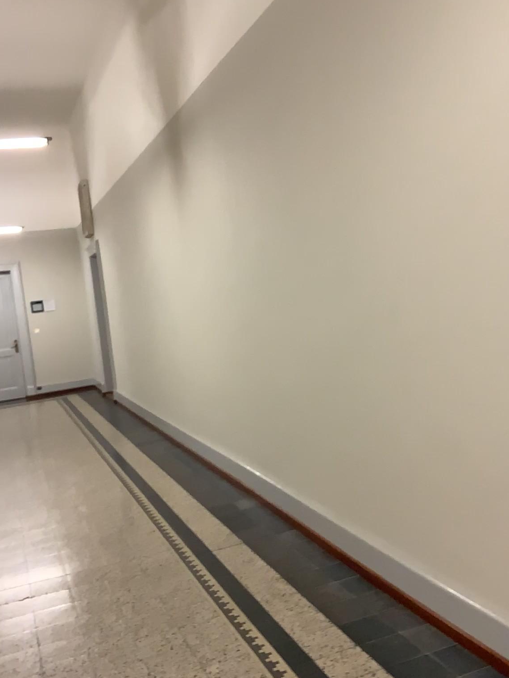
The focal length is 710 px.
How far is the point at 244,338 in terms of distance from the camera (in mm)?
4966

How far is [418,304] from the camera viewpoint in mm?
2879

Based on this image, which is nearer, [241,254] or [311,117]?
[311,117]

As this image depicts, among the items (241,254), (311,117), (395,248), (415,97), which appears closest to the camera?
(415,97)

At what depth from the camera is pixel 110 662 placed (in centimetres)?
299

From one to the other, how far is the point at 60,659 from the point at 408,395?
6.10 ft

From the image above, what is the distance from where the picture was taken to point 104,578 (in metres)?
3.89

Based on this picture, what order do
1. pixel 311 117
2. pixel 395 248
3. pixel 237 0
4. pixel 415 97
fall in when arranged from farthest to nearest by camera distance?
pixel 237 0
pixel 311 117
pixel 395 248
pixel 415 97

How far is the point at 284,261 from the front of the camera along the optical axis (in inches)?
163

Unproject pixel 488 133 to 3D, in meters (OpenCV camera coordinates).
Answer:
(0.78, -0.68, 2.36)

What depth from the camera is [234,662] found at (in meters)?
2.87

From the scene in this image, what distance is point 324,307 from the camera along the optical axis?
3.71 m

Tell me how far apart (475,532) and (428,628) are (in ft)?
1.75

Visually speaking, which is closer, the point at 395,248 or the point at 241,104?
the point at 395,248

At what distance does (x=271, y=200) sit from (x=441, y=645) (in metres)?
2.54

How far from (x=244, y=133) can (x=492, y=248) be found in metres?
2.46

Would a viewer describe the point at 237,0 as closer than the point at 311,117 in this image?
No

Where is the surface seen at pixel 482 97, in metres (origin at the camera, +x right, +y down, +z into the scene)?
(0.76, -0.81, 2.37)

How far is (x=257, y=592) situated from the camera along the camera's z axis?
3.50m

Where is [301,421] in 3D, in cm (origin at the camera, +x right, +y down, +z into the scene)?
(28, 49, 421)

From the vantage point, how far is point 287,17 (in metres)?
3.69

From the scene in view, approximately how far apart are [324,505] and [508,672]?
155 cm

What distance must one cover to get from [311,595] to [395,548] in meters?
0.46
